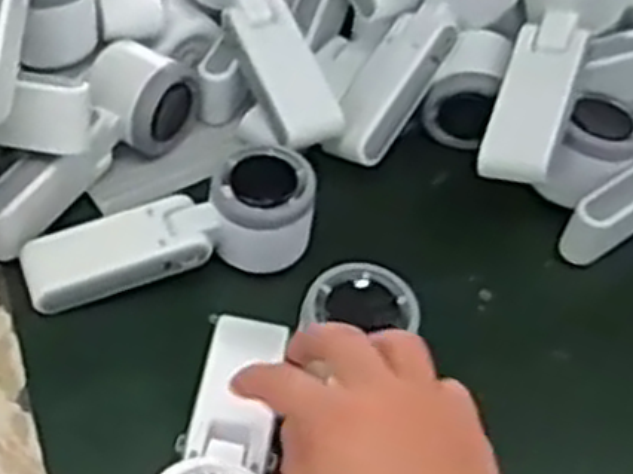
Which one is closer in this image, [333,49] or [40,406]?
[40,406]

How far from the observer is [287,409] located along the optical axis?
1.449 feet

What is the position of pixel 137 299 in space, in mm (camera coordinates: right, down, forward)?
(-100, 35, 582)

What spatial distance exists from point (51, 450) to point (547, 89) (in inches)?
13.63

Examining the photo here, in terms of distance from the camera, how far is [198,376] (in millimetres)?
542

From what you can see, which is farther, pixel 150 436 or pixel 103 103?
pixel 103 103

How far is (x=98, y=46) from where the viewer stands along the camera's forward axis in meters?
0.651

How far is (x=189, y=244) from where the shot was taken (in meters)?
0.582

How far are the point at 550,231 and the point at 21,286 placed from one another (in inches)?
12.32

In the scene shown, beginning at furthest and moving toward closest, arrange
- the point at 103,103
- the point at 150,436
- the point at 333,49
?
the point at 333,49 → the point at 103,103 → the point at 150,436

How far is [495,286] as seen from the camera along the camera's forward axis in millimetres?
636

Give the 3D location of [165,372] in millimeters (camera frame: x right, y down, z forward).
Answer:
(-79, 71, 550)

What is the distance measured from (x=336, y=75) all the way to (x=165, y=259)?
0.649 feet

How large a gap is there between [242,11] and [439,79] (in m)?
0.128

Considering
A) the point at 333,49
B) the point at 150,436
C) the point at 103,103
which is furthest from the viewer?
the point at 333,49

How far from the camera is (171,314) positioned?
578mm

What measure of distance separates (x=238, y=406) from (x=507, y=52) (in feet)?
0.954

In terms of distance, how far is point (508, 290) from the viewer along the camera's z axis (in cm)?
64.4

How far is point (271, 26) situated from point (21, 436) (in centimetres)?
29.7

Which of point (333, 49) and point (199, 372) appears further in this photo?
point (333, 49)

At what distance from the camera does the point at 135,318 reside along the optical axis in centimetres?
57.4

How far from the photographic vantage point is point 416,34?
0.671 meters

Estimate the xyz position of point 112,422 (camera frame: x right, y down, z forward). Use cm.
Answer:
(-10.5, 9.5, 53.1)
